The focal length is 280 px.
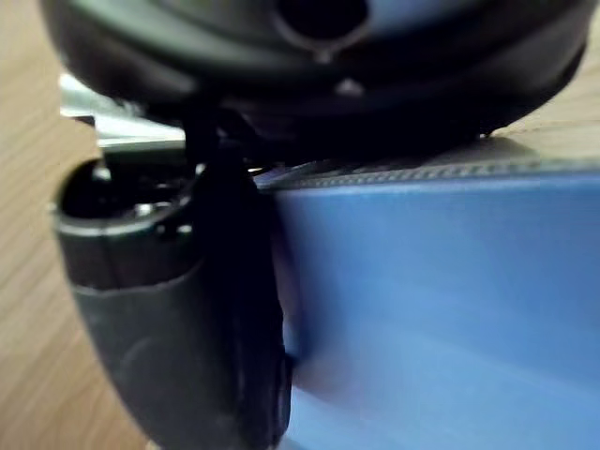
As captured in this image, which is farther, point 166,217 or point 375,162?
point 375,162

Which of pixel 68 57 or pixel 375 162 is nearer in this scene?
pixel 68 57

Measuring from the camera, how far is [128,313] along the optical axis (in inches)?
1.92

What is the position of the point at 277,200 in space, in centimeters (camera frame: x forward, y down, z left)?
(6.5, -0.7, 0.6)

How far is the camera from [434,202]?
49 millimetres

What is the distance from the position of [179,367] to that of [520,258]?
0.062 metres

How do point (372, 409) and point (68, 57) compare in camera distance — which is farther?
point (372, 409)

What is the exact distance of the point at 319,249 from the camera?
2.56 inches

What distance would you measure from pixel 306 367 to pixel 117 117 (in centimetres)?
7.5

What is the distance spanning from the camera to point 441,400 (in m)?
0.064

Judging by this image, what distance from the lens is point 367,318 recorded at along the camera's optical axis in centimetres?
6.6

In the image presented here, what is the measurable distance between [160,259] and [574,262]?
0.063 metres

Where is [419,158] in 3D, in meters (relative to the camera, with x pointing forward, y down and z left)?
(0.061, -0.015, -0.024)

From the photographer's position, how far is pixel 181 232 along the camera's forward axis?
0.044 metres

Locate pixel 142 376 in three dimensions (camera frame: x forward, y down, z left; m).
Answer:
(0.053, 0.028, 0.031)

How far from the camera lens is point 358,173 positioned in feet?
0.197

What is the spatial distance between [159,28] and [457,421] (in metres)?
0.094

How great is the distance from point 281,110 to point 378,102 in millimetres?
18

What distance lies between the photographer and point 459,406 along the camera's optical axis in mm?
62

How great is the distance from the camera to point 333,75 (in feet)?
0.157

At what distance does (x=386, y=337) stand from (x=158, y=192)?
58 millimetres
